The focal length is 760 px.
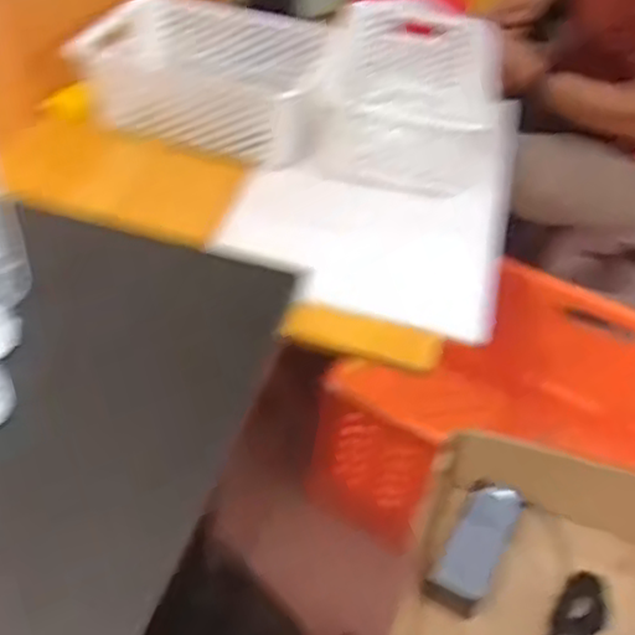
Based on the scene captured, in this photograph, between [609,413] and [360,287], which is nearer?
[360,287]

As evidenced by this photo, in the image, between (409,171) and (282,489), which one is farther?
(282,489)

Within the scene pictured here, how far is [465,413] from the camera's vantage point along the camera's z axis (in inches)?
52.28

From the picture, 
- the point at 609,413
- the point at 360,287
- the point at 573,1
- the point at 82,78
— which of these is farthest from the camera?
the point at 609,413

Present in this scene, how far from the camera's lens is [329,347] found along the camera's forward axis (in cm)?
82.5

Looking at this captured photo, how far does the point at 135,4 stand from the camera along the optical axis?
3.494 feet

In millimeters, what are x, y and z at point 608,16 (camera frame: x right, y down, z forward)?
(446, -461, 1159)

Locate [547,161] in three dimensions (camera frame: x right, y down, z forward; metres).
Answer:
(0.419, -0.283, 1.377)

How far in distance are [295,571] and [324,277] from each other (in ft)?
1.502

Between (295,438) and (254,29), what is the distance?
584 mm

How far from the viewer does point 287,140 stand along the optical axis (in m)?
0.947

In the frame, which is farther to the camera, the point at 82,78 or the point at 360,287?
the point at 82,78

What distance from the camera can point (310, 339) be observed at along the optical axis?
2.686 ft

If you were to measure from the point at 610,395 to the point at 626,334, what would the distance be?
159mm

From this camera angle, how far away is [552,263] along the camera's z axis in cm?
173.5

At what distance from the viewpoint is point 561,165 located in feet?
4.467

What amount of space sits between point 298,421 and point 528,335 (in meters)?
0.567

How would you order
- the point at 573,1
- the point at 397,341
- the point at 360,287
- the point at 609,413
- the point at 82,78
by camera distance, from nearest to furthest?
the point at 397,341 < the point at 360,287 < the point at 82,78 < the point at 573,1 < the point at 609,413

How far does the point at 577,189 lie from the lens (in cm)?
137.0

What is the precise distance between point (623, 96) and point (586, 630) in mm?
755

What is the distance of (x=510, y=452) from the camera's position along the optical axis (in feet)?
2.819

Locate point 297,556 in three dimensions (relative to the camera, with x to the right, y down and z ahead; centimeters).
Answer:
(-3.0, 34.6, 110.2)

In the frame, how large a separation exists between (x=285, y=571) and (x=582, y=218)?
829 mm
